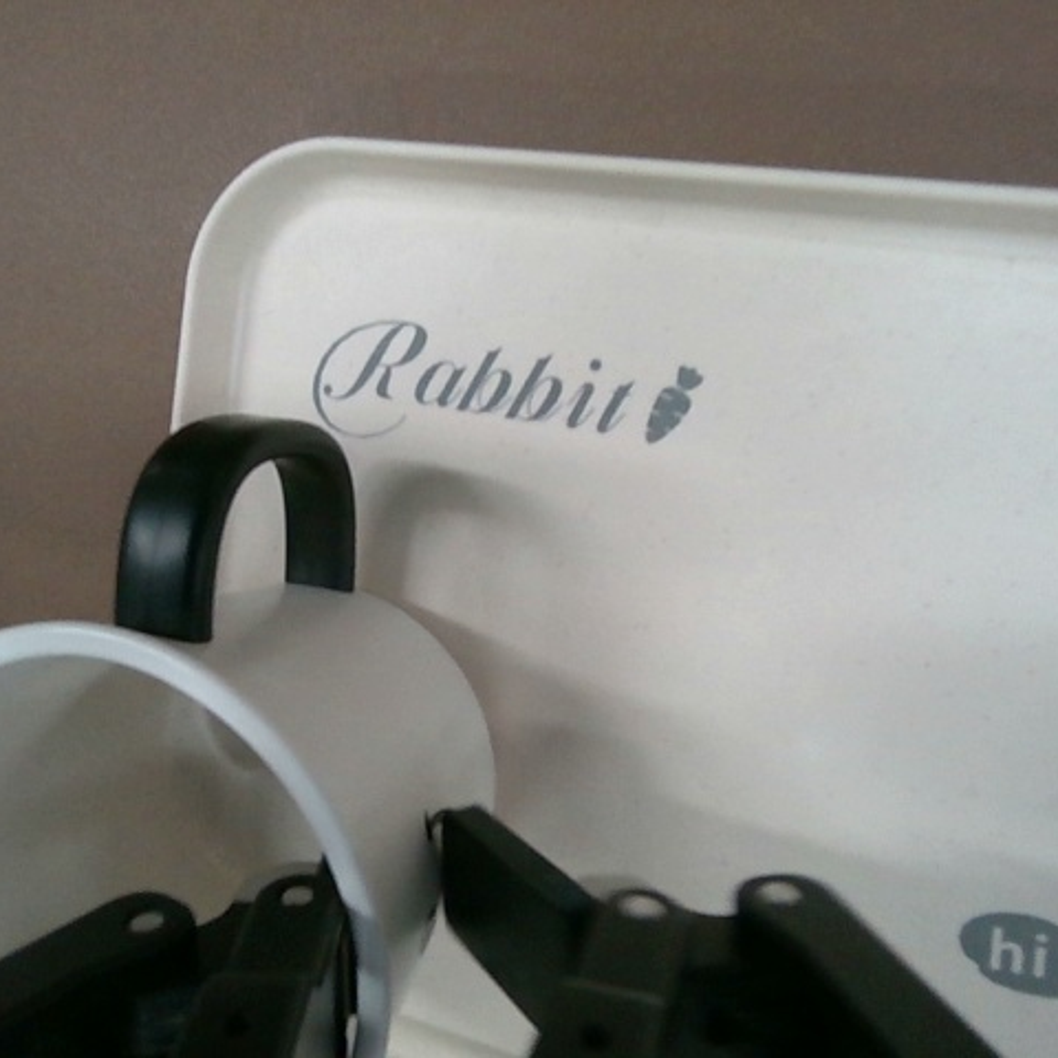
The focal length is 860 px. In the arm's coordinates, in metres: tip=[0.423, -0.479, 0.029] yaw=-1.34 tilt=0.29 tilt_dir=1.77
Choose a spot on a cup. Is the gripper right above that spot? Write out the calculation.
Cup: pixel (153, 827)
Going straight down, the gripper lands at: (475, 797)
Error right in the picture ≈ -0.063 m
Error up in the picture ≈ -0.001 m
Picture right, in the arm's axes = (cos(yaw), sin(yaw)) = (cos(-1.34), sin(-1.34)) = (0.229, -0.973)
Picture up, in the arm's axes = (-sin(yaw), cos(yaw)) = (0.973, 0.229)
Move = error right × picture right + error up × picture up = -0.063 × (0.229, -0.973) + (-0.001) × (0.973, 0.229) = (-0.015, 0.061) m
New position = tip + move = (0.423, -0.479) + (-0.015, 0.061) = (0.408, -0.418) m
Distance to move = √((-0.015)² + 0.061²) = 0.063 m
Lined up (within 0.02 m)? 0.063 ≥ 0.02, so no
